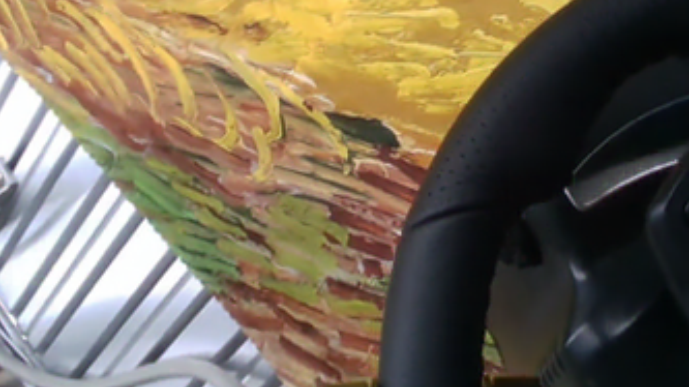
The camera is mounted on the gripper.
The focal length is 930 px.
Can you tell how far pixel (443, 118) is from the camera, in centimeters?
Somewhere near 51 centimeters.

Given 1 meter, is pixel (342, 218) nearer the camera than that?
yes

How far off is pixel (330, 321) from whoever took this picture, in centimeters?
61 centimeters.

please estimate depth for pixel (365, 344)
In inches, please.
Its depth is about 23 inches.

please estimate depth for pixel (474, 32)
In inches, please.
Roughly 19 inches from the viewpoint.

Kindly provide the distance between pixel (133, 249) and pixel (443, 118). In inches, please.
About 12 inches, straight-line.

